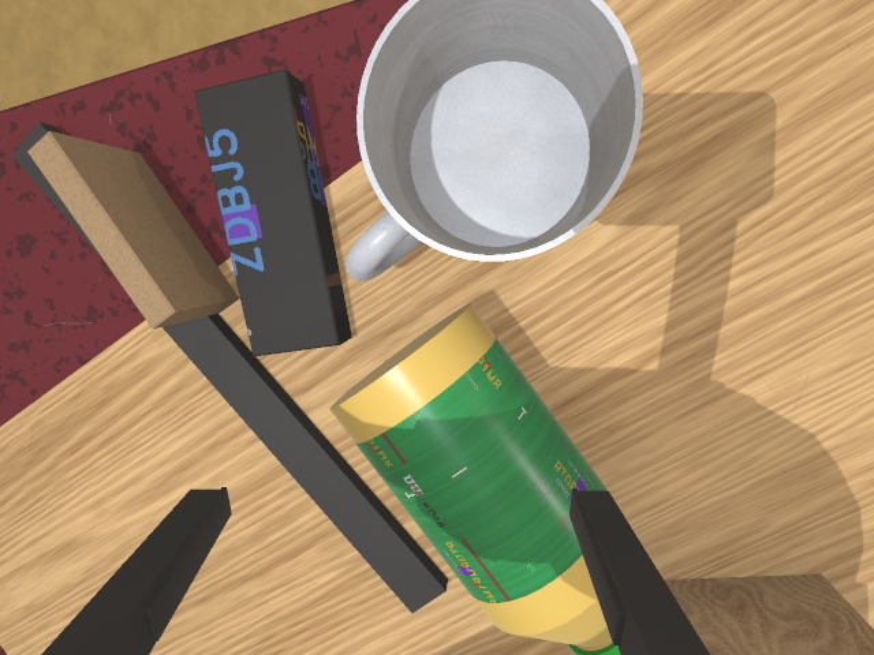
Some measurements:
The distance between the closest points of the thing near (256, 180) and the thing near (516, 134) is 2.0 centimeters.
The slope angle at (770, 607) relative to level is 90°.
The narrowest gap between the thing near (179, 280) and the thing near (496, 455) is 6.5 centimeters.
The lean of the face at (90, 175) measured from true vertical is 0°.
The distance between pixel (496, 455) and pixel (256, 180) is 13.8 centimeters.
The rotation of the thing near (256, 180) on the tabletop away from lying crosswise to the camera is 81°.
